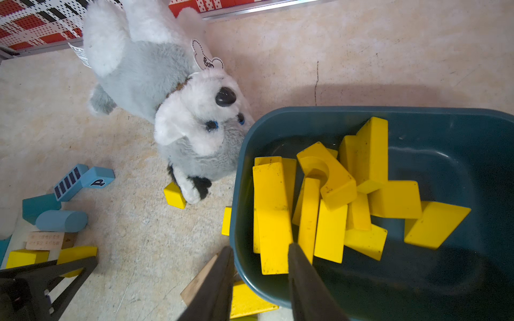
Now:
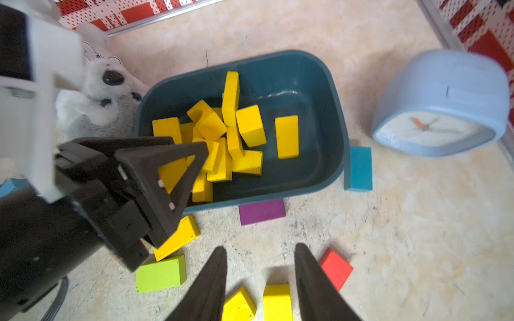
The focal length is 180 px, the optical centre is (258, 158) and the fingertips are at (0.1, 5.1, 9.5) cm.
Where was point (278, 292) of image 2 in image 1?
out of view
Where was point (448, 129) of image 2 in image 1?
out of view
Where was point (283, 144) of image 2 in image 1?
[422, 231]
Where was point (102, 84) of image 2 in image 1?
[213, 105]
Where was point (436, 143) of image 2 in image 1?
out of view
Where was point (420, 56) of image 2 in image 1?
out of view
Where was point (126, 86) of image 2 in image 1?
[235, 108]
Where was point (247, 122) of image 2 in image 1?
[398, 203]
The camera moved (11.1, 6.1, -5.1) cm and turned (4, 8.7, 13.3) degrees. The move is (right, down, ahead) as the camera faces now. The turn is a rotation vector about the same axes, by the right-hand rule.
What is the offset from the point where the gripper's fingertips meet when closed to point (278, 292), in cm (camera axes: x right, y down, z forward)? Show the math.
Match in image 1: out of view, so can't triangulate
Estimated depth: about 20.2 cm
Right of the camera: about 2.2 cm
Down from the camera: about 14.1 cm
From the fingertips = (right, down, depth) - fingertips = (2.2, 14.1, 20.2) - (0.1, 5.1, 9.5) = (2.1, 9.0, 10.7) cm
If I closed now, would that point be between the fingertips? no
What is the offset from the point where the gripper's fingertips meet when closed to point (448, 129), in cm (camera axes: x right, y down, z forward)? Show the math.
Match in image 1: out of view, so can't triangulate
Estimated depth: about 18.5 cm
Right of the camera: about 19.6 cm
Down from the camera: about -2.7 cm
From the fingertips = (right, down, depth) - fingertips = (19.6, -2.7, 18.5) - (0.1, 5.1, 9.5) = (19.5, -7.8, 9.0) cm
If I closed now, would that point be between the fingertips? no
